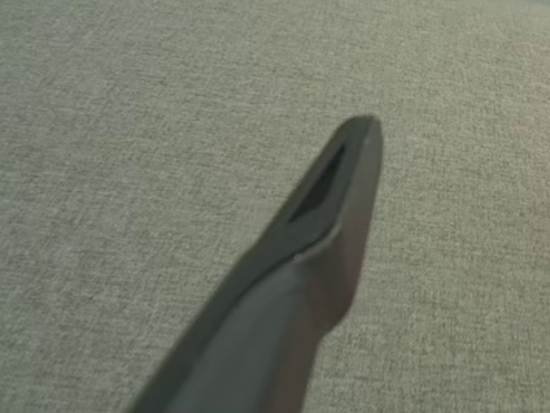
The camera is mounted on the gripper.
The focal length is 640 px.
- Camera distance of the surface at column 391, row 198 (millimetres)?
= 246
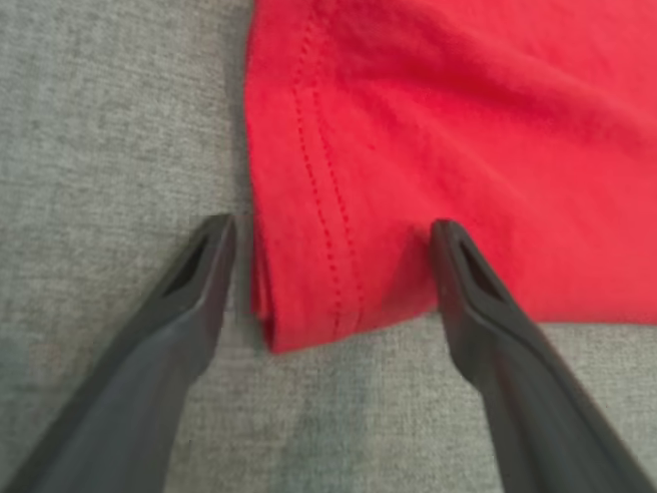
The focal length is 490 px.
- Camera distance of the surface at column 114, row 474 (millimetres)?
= 62
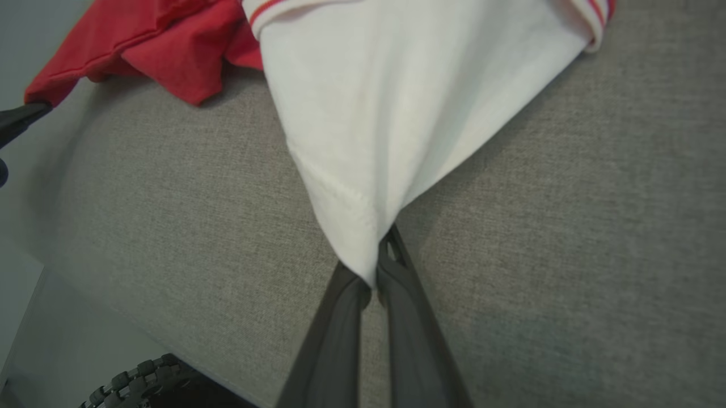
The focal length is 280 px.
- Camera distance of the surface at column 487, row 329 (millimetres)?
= 96
